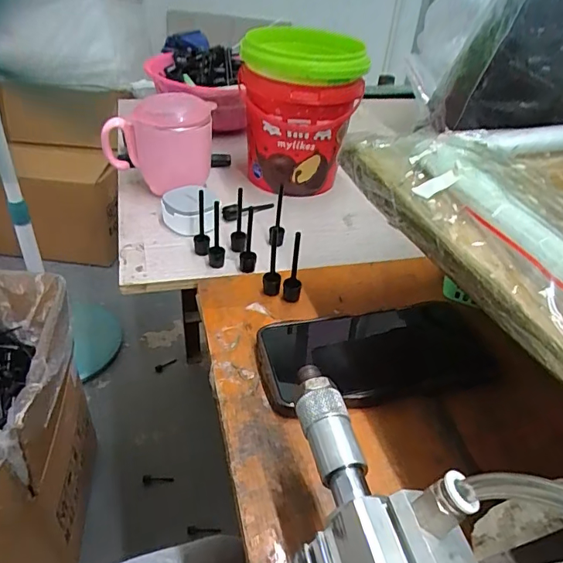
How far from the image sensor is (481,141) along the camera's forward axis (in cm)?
30.9

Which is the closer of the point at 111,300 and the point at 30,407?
the point at 30,407

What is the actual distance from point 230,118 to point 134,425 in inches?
30.56

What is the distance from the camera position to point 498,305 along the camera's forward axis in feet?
0.705

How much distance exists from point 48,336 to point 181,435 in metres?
0.464

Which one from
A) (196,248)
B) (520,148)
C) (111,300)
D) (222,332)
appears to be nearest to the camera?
(520,148)

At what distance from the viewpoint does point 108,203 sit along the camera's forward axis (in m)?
1.434

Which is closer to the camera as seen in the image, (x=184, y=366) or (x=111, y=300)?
(x=184, y=366)

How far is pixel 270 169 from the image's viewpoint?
21.51 inches

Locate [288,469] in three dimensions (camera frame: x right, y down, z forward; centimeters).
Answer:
(0.4, 11.1, 28.3)

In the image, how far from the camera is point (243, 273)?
43.4 centimetres

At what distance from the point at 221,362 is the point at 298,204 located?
0.259m

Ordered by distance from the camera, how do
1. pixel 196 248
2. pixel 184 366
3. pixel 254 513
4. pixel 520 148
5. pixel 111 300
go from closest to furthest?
pixel 254 513
pixel 520 148
pixel 196 248
pixel 184 366
pixel 111 300

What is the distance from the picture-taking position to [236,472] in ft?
0.917

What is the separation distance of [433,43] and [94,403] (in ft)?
3.386

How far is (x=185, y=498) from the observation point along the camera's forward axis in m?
1.003

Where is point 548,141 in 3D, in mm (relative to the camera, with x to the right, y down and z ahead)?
(185, -97, 334)

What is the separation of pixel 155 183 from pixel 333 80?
24.5cm

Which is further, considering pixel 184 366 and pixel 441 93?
pixel 184 366

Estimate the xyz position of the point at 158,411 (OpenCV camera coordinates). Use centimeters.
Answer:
(-29.6, 31.0, 115.6)

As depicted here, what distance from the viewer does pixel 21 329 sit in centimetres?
82.8

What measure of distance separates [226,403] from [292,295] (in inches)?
4.50

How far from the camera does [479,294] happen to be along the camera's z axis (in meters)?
0.226
